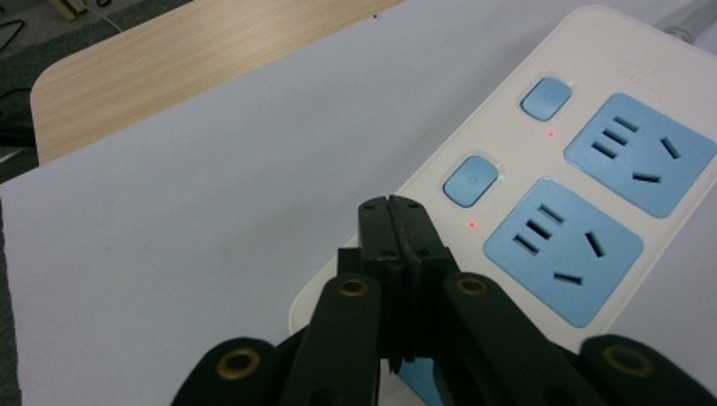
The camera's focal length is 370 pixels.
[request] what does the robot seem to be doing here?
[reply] It looks like the gripper is working at a power strip, maybe to press one of its switches.
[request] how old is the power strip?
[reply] Can't tell its age from the photo.
[request] How far does the camera sit from the blue button @ (469,180)? (in cm)
[reply] 11.8 cm
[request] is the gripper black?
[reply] Yes, it's black.
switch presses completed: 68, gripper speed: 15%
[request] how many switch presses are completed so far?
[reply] 68 presses
